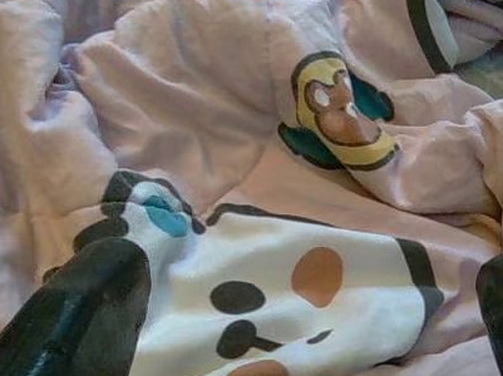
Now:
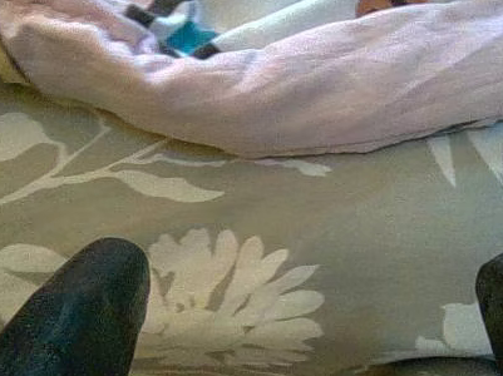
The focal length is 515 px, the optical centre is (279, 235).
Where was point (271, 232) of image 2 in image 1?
out of view
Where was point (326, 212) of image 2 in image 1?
out of view
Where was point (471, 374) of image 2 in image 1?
out of view
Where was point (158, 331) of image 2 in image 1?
out of view
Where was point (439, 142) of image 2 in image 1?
out of view
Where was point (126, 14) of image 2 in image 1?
out of view
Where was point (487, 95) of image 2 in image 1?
out of view
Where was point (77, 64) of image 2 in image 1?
out of view
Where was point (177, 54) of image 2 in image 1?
out of view
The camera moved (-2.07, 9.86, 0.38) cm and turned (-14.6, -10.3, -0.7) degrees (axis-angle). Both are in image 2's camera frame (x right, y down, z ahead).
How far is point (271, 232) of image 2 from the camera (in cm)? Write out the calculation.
In image 1: out of view, so can't triangulate
Estimated depth: about 21.6 cm
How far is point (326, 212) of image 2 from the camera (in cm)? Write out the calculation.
In image 1: out of view, so can't triangulate
Estimated depth: about 21.3 cm
